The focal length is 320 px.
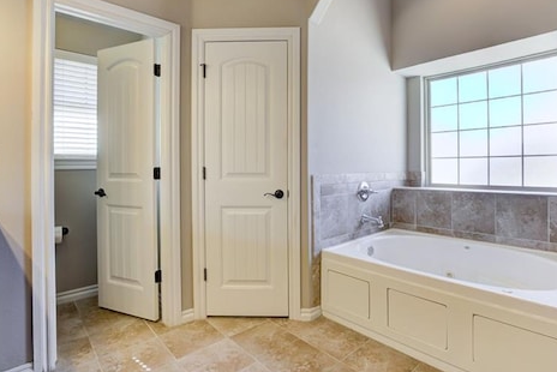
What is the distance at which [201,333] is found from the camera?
2.17m

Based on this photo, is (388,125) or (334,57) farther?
(388,125)

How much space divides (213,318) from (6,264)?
1234mm

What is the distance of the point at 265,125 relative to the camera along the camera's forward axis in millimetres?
2238

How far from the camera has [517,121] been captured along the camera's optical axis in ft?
8.35

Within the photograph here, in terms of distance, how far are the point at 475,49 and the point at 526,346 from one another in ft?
6.86

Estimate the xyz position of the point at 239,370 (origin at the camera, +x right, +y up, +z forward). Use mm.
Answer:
(-198, -974, 1768)

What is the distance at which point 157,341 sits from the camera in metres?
2.09

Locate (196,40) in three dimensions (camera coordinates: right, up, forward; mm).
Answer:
(-563, 1021, 2194)

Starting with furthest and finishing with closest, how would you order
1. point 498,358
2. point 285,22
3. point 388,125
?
point 388,125
point 285,22
point 498,358

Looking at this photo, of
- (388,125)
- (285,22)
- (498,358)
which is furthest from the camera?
(388,125)

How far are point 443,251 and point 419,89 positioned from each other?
1.60 metres

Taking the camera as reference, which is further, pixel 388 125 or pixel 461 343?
pixel 388 125

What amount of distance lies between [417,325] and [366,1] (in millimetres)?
2577

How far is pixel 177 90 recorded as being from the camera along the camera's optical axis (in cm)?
216

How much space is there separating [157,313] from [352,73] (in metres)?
2.35

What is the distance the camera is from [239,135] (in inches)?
88.6

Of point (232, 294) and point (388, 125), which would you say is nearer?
point (232, 294)

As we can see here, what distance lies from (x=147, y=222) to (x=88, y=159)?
96 centimetres

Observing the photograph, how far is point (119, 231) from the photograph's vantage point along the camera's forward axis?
2.46m

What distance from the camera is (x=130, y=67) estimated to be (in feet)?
7.62

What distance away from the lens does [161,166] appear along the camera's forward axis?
7.26 feet

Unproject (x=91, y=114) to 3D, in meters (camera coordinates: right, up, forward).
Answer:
(-1.59, 0.63, 2.82)
